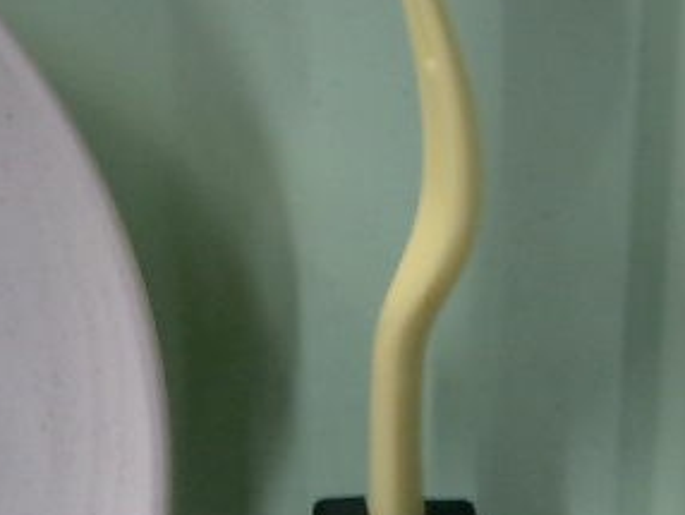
camera range to pixel (525, 39):
167 mm
depth at pixel (437, 216):
164 mm
lens-to-pixel (556, 51) distance:
167 mm
pixel (556, 51) / pixel (535, 422) distance:
59 mm
pixel (192, 1) depth (from camera):
172 mm
distance camera to pixel (535, 422):
180 mm
